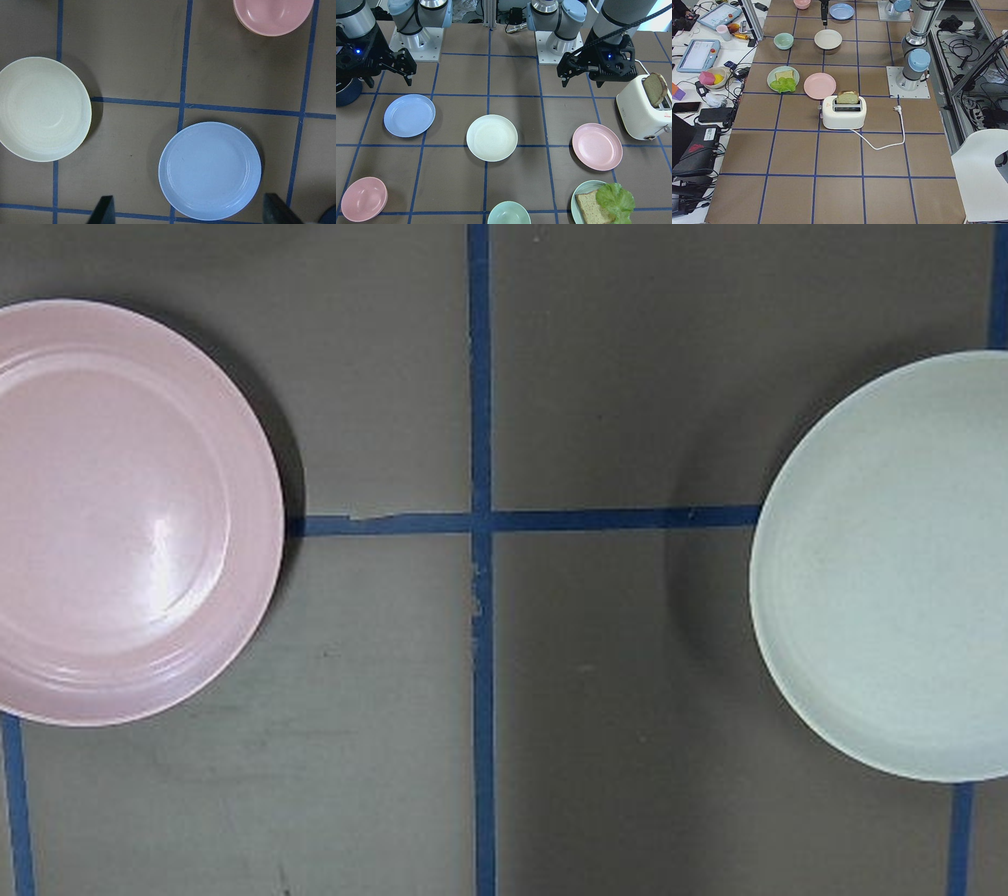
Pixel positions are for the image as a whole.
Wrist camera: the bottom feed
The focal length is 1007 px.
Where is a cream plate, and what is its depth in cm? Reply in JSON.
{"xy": [937, 564], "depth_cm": 47.8}
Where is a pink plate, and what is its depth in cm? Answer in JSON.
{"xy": [74, 514], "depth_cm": 49.3}
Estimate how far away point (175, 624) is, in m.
0.500
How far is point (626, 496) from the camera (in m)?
0.485
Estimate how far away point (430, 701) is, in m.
0.506
